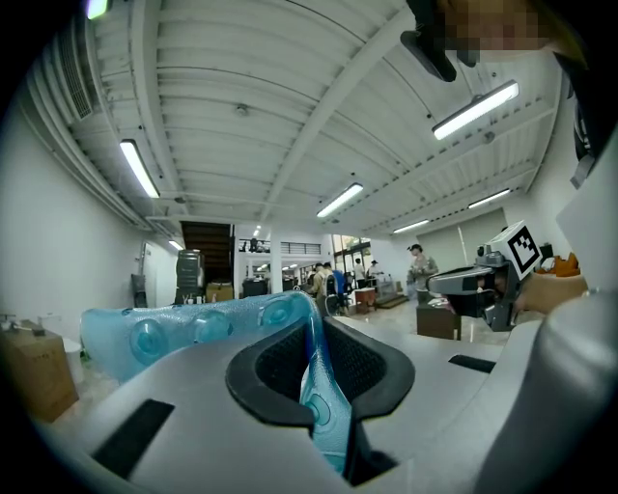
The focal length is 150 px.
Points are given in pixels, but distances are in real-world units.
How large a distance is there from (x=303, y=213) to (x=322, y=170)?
61.85 inches

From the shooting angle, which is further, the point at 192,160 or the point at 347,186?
the point at 347,186

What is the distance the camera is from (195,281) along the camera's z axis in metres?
2.616

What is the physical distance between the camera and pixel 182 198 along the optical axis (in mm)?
1844

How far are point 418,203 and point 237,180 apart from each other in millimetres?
4194

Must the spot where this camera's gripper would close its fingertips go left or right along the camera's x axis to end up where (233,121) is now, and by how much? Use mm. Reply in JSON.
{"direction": "left", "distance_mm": 877}

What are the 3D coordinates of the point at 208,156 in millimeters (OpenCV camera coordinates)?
(-1437, -1247, 1584)

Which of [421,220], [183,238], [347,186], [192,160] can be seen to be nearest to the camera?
[192,160]

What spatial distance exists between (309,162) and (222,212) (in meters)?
2.372

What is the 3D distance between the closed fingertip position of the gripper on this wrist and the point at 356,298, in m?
5.087

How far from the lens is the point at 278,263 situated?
3.433 meters

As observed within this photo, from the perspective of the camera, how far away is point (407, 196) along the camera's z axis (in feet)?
9.697

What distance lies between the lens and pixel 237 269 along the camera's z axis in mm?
3296

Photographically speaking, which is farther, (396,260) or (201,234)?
(396,260)

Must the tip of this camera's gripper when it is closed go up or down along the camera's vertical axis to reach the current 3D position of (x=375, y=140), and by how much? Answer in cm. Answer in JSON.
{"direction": "up", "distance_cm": 146.1}

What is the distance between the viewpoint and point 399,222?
4.257m

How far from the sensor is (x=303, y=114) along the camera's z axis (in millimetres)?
1268

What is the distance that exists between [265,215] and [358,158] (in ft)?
7.288

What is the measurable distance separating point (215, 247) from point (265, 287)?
75.56 inches

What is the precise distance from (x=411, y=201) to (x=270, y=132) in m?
3.467

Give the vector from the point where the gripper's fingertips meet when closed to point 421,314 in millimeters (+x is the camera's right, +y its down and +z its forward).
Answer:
(1341, 781, 1353)

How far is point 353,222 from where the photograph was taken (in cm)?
435.5

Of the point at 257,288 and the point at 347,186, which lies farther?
the point at 257,288

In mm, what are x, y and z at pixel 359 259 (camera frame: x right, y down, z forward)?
(1825, 479, 5441)

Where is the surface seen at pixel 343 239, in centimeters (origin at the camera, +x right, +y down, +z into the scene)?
(124.7, -27.4, 575.2)

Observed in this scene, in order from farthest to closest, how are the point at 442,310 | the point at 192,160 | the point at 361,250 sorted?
the point at 361,250 → the point at 192,160 → the point at 442,310

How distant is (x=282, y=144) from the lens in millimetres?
1645
